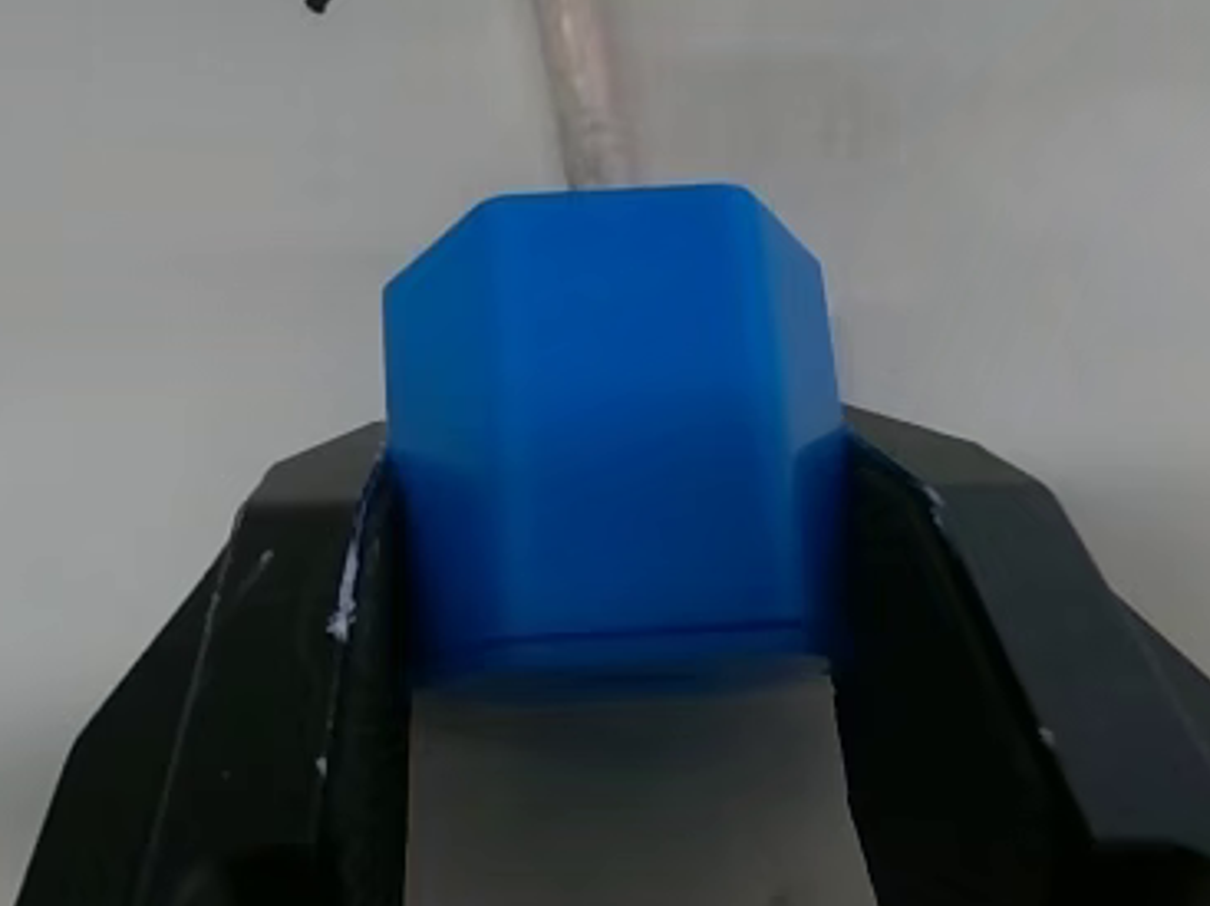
The blue block: how wide?
1: 48 mm 2: 74 mm 3: 31 mm
3

What distance separates the blue block from the camera?
1: 78 mm 2: 54 mm
1

